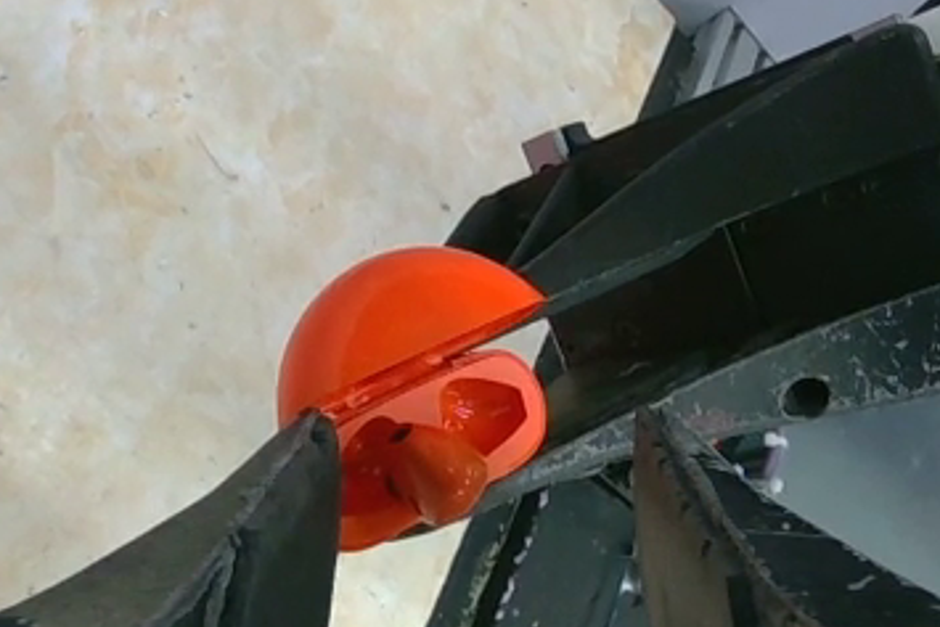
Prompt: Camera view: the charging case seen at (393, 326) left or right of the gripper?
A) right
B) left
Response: B

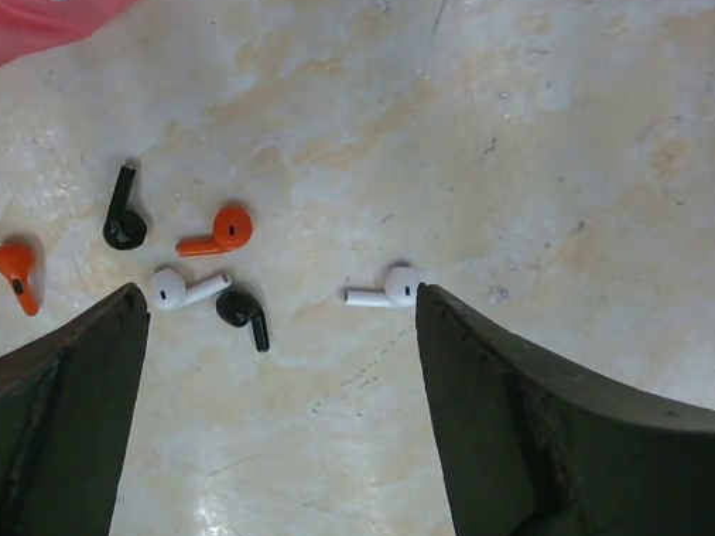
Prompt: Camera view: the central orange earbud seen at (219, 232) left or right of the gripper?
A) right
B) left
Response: B

